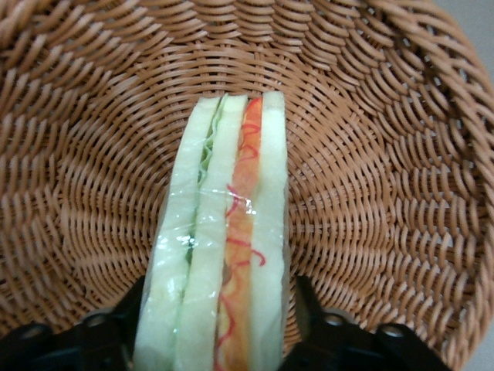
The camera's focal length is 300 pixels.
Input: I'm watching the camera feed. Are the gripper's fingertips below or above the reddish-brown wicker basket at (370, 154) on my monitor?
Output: Below
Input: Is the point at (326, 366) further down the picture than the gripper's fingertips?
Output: Yes
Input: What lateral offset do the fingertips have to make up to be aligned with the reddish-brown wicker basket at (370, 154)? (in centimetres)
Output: Right 8.5 centimetres
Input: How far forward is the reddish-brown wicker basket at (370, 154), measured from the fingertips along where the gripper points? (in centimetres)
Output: 2.7 centimetres
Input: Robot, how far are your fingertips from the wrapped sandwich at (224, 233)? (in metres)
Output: 0.061 metres
